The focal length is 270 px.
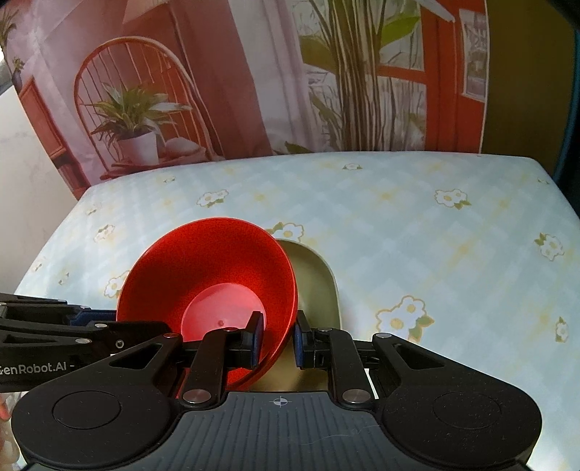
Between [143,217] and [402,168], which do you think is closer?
[402,168]

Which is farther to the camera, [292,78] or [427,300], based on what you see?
[292,78]

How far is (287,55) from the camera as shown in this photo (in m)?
0.352

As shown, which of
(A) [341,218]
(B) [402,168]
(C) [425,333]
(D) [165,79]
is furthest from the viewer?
(D) [165,79]

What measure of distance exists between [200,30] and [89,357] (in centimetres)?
49.5

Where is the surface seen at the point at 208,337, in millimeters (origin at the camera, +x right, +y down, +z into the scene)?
(-25, 30, 90)

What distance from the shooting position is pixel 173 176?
460 mm

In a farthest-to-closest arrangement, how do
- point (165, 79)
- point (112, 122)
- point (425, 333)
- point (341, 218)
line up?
point (112, 122), point (165, 79), point (341, 218), point (425, 333)

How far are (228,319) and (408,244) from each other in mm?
182

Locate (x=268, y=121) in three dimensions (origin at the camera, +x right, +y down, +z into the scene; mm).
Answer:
(-19, -245, 463)

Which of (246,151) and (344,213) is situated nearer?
(344,213)

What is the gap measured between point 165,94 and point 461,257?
1.883 ft

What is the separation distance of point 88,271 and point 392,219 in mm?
417

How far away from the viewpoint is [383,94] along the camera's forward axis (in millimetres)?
351

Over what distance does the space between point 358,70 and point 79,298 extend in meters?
0.530

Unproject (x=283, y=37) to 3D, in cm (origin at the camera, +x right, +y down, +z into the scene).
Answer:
(0.8, -34.0, 32.7)

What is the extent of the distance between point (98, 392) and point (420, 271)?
241mm

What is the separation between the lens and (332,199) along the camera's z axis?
31.3cm

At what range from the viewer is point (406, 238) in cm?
24.7

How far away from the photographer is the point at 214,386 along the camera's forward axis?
0.061m

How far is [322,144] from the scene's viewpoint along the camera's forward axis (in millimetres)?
470

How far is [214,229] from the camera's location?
0.567ft

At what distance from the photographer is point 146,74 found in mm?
419
